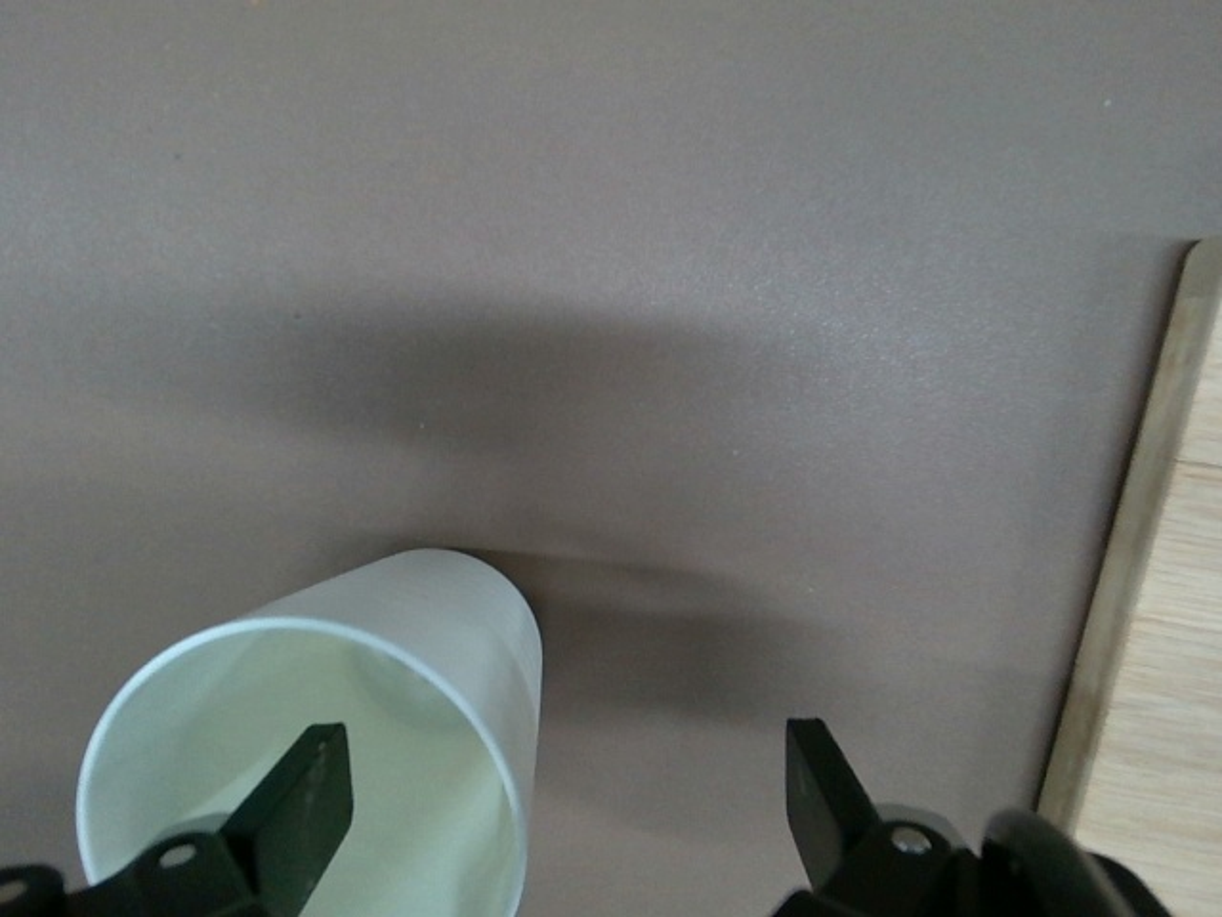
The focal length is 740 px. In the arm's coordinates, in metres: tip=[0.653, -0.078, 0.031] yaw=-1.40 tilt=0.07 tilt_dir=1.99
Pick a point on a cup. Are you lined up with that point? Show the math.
Cup: pixel (413, 650)
Where the gripper would land: (566, 730)
Error right in the image ≈ -0.018 m
Error up in the image ≈ 0.037 m
Image right, in the arm's axes = (cos(yaw), sin(yaw)) = (cos(-1.40), sin(-1.40)) = (0.170, -0.985)
Image up, in the arm's axes = (-sin(yaw), cos(yaw)) = (0.985, 0.170)
Move = error right · image right + error up · image up = -0.018 · (0.170, -0.985) + 0.037 · (0.985, 0.170) = (0.033, 0.024) m
Goal = tip + move = (0.653, -0.078) + (0.033, 0.024) = (0.686, -0.054) m
Distance to move = √(0.033² + 0.024²) = 0.041 m
Lined up (within 0.02 m)? 0.041 ≥ 0.02, so no
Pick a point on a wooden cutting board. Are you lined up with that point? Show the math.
Wooden cutting board: pixel (1135, 768)
Where the gripper would land: (566, 730)
Error right in the image ≈ 0.136 m
Error up in the image ≈ -0.017 m
Image right, in the arm's axes = (cos(yaw), sin(yaw)) = (cos(-1.40), sin(-1.40)) = (0.170, -0.985)
Image up, in the arm's axes = (-sin(yaw), cos(yaw)) = (0.985, 0.170)
Move = error right · image right + error up · image up = 0.136 · (0.170, -0.985) + (-0.017) · (0.985, 0.170) = (0.006, -0.137) m
Goal = tip + move = (0.653, -0.078) + (0.006, -0.137) = (0.659, -0.215) m
Distance to move = √(0.006² + (-0.137)²) = 0.137 m
Lined up (within 0.02 m)? 0.137 ≥ 0.02, so no
